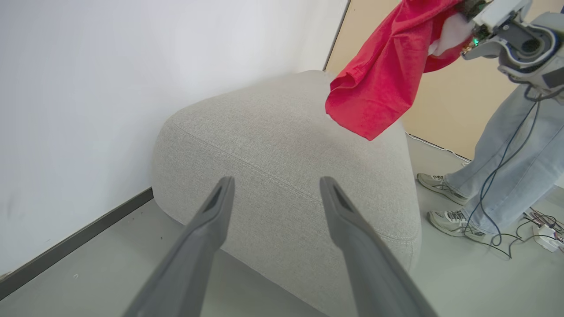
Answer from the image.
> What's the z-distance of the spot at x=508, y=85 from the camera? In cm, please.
roughly 134.0 cm
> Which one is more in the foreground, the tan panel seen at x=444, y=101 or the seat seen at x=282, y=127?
the seat
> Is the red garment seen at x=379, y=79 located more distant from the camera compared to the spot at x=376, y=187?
no
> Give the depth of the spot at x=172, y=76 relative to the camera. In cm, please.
roughly 50.2 cm
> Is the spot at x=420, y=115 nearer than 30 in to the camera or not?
no
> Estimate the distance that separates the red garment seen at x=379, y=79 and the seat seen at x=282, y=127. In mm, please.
roughly 205 mm
